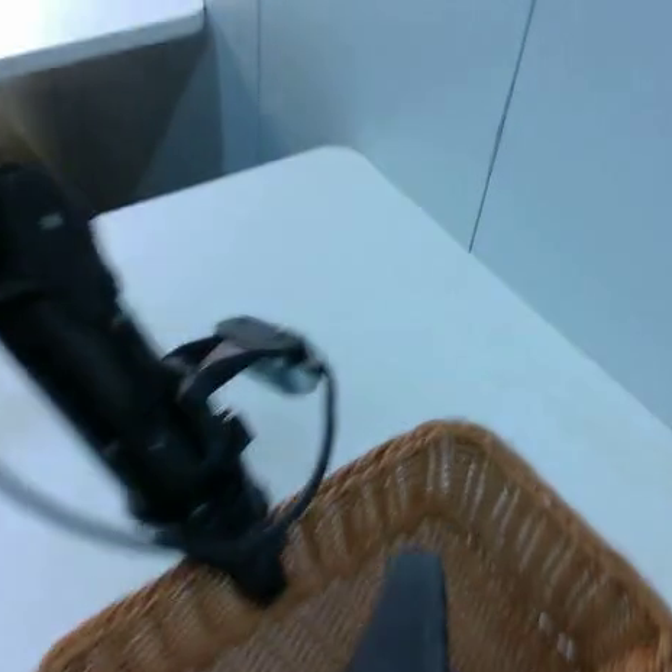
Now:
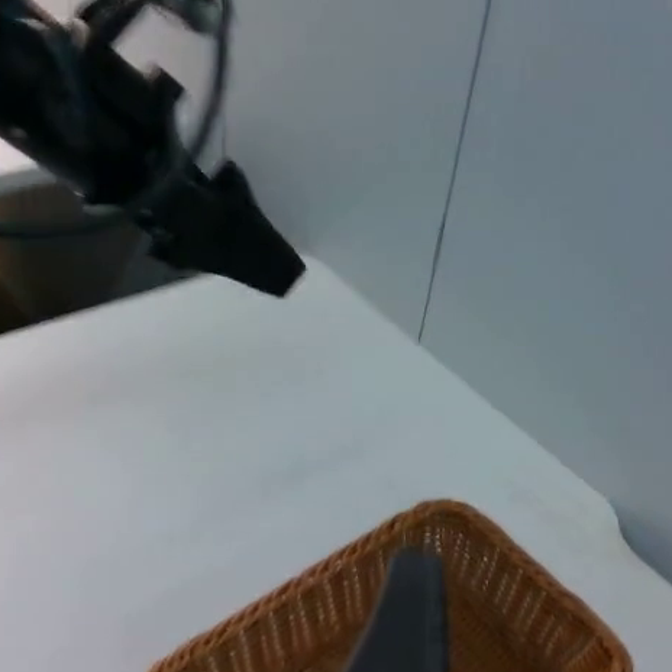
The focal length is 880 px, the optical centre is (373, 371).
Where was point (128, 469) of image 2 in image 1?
hidden
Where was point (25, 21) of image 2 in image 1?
moved
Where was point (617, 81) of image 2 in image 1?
out of view
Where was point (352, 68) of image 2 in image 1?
out of view
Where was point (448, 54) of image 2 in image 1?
out of view
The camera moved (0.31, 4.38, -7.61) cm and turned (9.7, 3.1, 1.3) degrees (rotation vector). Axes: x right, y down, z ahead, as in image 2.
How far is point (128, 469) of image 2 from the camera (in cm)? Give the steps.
Match in image 1: hidden, so can't triangulate
Depth by eye ≈ 77.1 cm
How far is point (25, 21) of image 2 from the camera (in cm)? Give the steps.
Match in image 1: it moved, so can't triangulate
Depth by eye ≈ 37.6 cm
